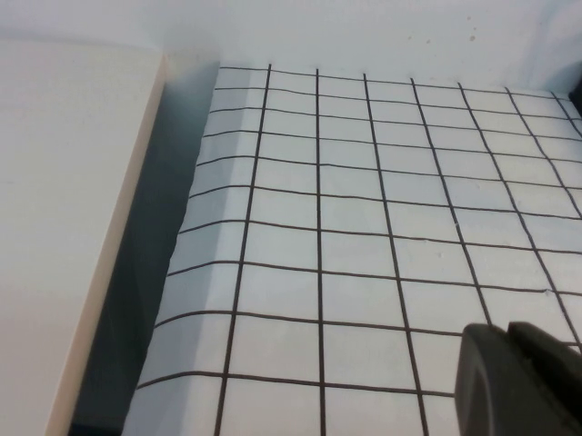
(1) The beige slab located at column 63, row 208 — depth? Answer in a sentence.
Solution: The beige slab located at column 63, row 208 sits 39.2 cm from the camera.
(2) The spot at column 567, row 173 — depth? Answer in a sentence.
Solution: The spot at column 567, row 173 sits 53.1 cm from the camera.
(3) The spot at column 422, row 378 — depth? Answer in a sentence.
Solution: The spot at column 422, row 378 sits 34.4 cm from the camera.
